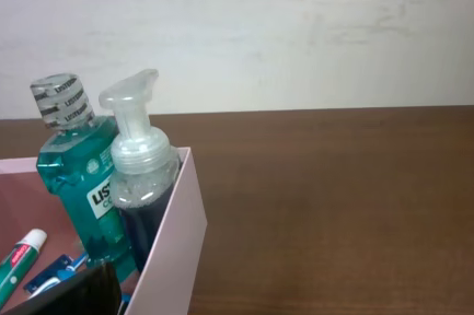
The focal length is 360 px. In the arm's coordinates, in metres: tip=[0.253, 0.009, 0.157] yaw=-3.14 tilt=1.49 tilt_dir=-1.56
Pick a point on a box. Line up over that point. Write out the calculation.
Box: pixel (174, 264)
Spot straight below the gripper: below the picture
Error right in the picture ≈ -0.090 m
Error up in the picture ≈ 0.119 m
Picture right, in the arm's axes = (cos(yaw), sin(yaw)) = (cos(-3.14), sin(-3.14)) = (-1.000, -0.002)
Picture up, in the arm's axes = (-sin(yaw), cos(yaw)) = (0.002, -1.000)
Move = error right × picture right + error up × picture up = -0.090 × (-1.000, -0.002) + 0.119 × (0.002, -1.000) = (0.090, -0.119) m
Goal = tip + move = (0.253, 0.009) + (0.090, -0.119) = (0.343, -0.110) m
Distance to move = √(0.090² + (-0.119)²) = 0.149 m
Lined up before the move (within 0.02 m)? 0.149 ≥ 0.02, so no
